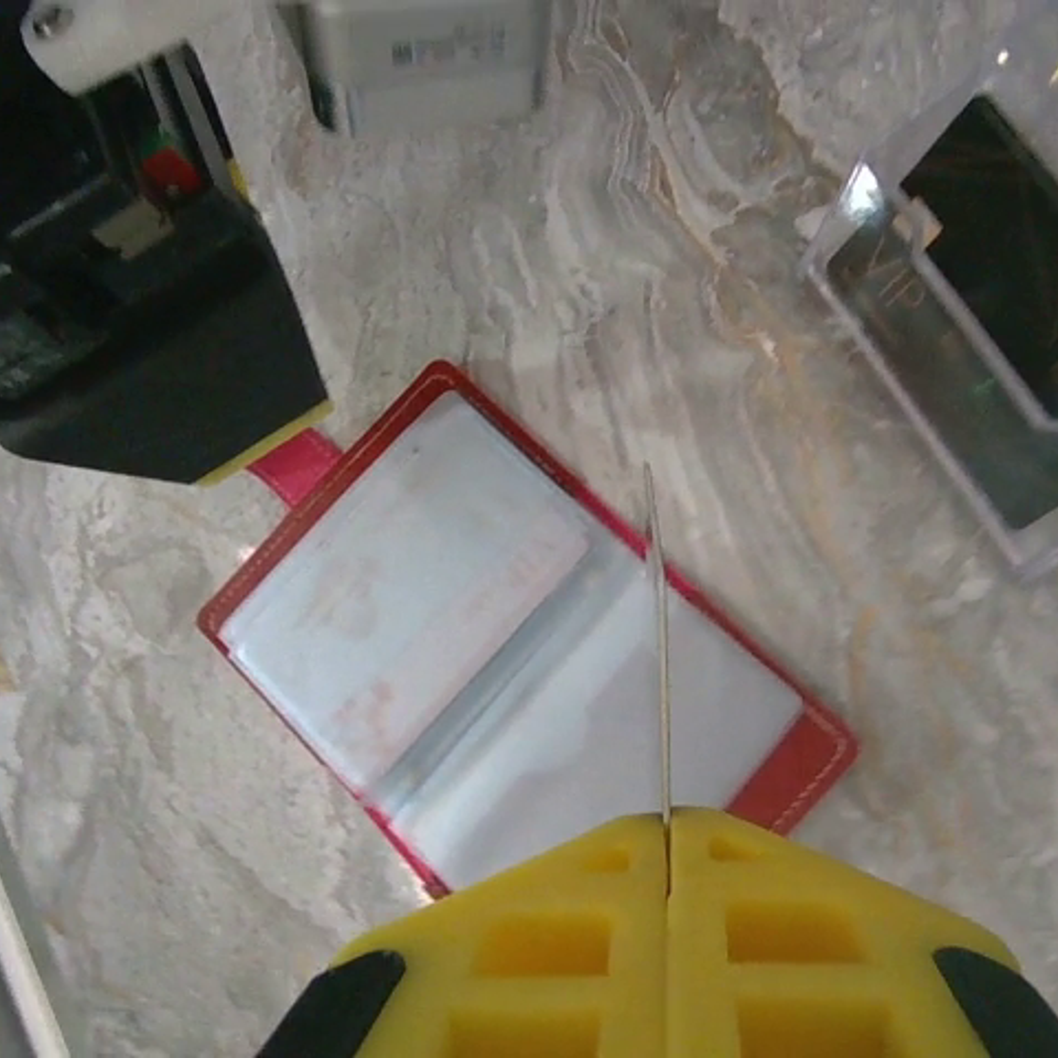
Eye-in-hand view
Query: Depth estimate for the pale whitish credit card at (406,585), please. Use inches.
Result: 9
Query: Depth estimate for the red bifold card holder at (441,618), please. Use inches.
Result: 9
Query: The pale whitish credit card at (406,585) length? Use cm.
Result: 9
